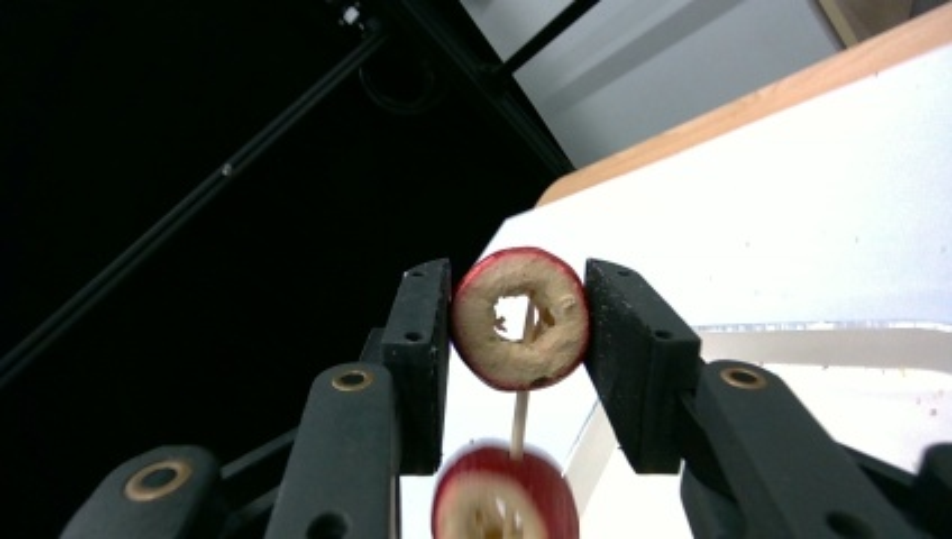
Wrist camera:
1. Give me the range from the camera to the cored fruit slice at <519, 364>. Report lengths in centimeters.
It's about 8.9 centimeters away.
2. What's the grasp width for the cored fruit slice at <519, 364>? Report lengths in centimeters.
Probably around 2.5 centimeters.
